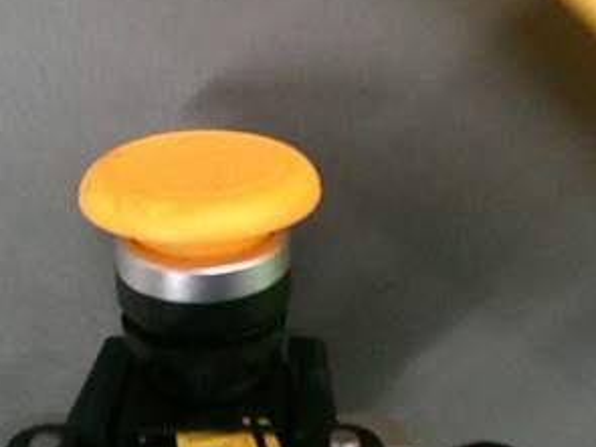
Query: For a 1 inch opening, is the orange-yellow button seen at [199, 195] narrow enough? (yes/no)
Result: No
